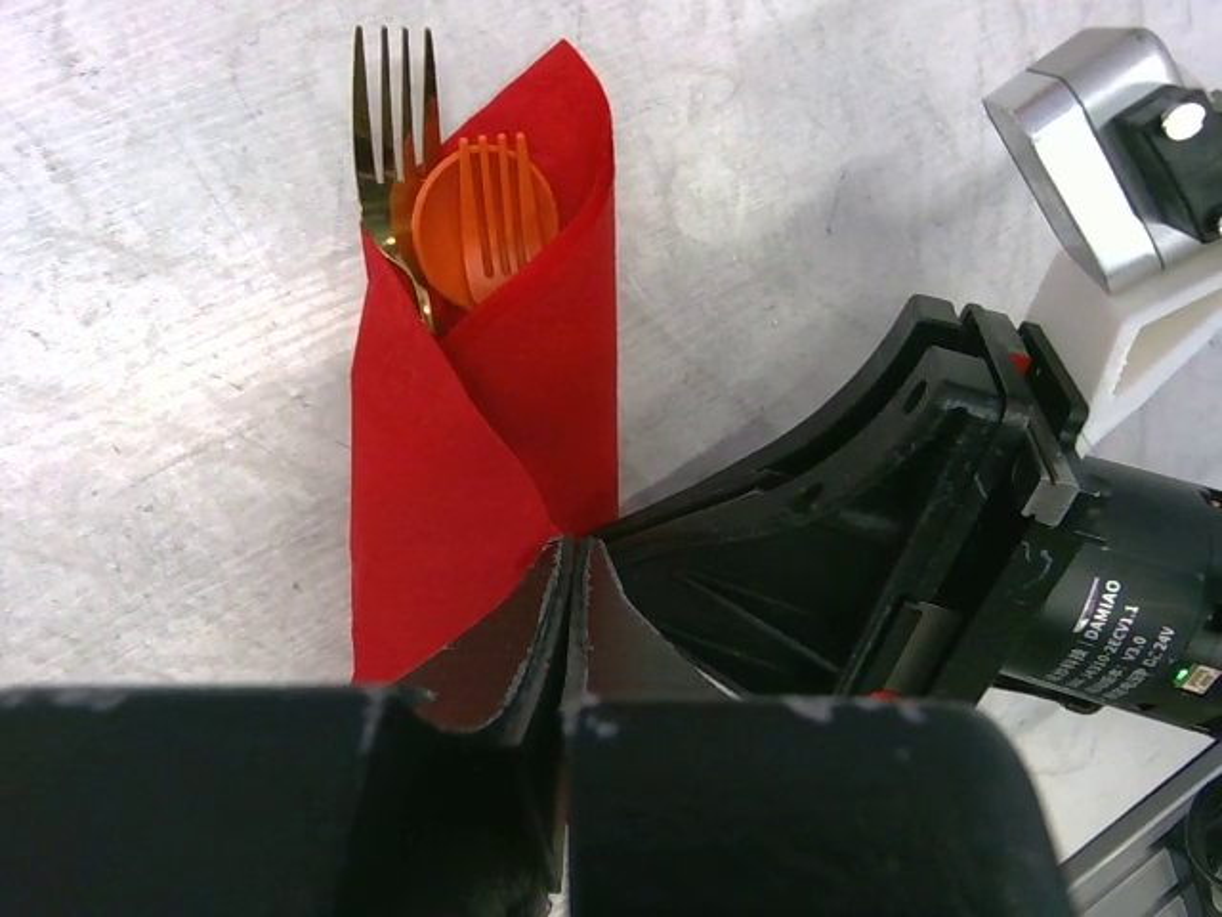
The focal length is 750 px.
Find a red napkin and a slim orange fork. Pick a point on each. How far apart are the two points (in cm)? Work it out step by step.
Red napkin: pixel (485, 425), depth: about 18.9 cm
Slim orange fork: pixel (499, 209), depth: about 19.9 cm
Gap across the image: about 5.8 cm
Depth gap = 19.9 - 18.9 = 1.0 cm
Straight-line distance = sqrt(gap across the image^2 + depth gap^2) = sqrt(5.8^2 + 1.0^2) = 5.9 cm
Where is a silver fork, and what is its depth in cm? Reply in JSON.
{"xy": [388, 191], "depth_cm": 20.2}
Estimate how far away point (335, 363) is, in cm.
20.9
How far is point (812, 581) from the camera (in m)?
0.179
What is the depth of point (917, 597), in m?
0.161
